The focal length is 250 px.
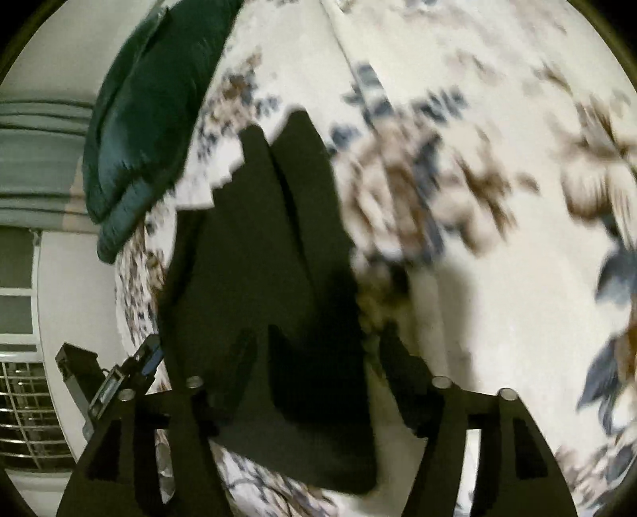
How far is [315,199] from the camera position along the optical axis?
179 millimetres

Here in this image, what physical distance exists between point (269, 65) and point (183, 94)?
17.2cm

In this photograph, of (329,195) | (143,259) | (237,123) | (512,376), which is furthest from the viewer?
(143,259)

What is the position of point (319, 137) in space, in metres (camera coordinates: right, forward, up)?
(0.003, 0.179, 0.108)

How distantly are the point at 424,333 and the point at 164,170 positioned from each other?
0.436 meters

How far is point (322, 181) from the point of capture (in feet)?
0.579

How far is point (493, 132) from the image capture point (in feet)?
0.329

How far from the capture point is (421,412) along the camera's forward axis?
7.6cm

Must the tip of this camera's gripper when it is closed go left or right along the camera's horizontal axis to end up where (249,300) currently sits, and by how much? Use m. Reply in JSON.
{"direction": "left", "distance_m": 0.062}

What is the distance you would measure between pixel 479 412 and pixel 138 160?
0.427m

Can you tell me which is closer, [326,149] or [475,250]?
[475,250]

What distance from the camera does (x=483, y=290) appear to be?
0.359ft

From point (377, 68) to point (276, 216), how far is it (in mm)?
155

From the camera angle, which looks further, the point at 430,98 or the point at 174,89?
the point at 174,89

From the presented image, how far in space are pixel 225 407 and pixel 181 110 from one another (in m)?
0.426

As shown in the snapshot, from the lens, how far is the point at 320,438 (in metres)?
0.162

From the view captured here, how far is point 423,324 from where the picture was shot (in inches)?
5.17

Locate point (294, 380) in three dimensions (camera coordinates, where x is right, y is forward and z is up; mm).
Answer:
(-17, 178, -87)

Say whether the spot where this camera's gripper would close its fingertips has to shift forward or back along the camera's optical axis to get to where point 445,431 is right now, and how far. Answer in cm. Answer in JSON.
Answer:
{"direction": "back", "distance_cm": 7.2}

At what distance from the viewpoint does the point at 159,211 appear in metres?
0.402

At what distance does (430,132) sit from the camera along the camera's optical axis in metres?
0.125

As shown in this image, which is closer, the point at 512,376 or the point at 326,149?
the point at 512,376

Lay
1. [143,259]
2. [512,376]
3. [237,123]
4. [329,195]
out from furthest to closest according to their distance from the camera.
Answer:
[143,259]
[237,123]
[329,195]
[512,376]

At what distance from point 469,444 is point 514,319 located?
8.4cm

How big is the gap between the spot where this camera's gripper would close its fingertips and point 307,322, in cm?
5.0

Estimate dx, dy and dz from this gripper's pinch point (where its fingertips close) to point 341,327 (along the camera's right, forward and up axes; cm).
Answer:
(1.7, 3.5, -0.3)

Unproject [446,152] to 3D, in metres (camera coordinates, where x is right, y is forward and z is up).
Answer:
(0.079, 0.121, 0.071)
